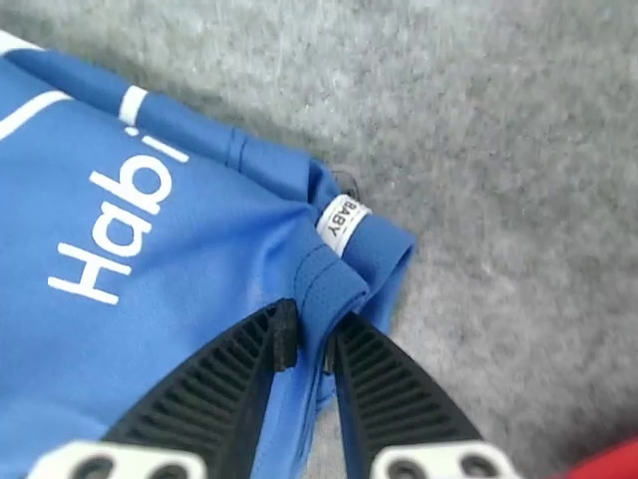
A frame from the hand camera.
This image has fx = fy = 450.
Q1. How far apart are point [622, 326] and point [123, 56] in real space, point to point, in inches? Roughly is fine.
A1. 8

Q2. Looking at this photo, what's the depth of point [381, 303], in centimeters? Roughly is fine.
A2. 14

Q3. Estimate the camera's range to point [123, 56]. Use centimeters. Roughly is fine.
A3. 14

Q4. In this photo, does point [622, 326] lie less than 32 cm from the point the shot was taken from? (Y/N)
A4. Y

